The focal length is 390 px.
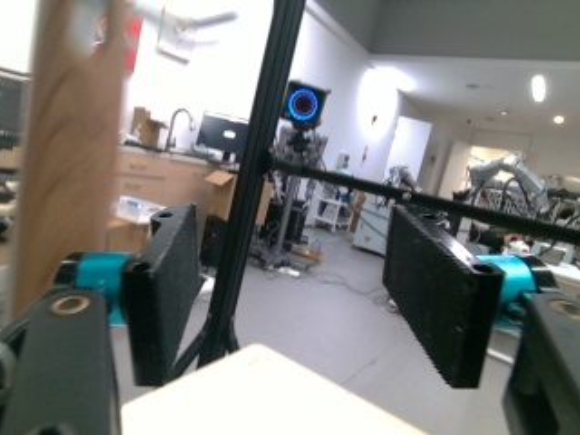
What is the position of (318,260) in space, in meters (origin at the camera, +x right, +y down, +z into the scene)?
(0.282, 0.444, 4.141)

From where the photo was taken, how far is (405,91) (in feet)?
21.877

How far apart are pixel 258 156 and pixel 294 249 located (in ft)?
9.260

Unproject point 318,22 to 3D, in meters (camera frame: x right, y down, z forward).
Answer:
(0.356, -2.535, 5.148)

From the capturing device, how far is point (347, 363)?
2248 mm

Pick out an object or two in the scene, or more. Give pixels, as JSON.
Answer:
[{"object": "blurred wooden handle", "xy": [66, 147]}]

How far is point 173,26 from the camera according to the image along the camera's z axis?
3.323 metres

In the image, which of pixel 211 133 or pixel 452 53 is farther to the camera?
pixel 452 53

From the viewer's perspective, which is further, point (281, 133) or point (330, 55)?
point (330, 55)

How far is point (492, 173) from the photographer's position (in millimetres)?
2971

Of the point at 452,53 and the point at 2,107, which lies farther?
the point at 452,53

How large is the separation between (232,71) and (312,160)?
300.0 centimetres

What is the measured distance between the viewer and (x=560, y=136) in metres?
5.506

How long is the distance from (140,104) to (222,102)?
3.160ft

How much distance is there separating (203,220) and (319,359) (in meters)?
1.616

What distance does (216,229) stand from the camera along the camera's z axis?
3.176m

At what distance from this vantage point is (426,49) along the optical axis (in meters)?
5.790

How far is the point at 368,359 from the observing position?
2.375m
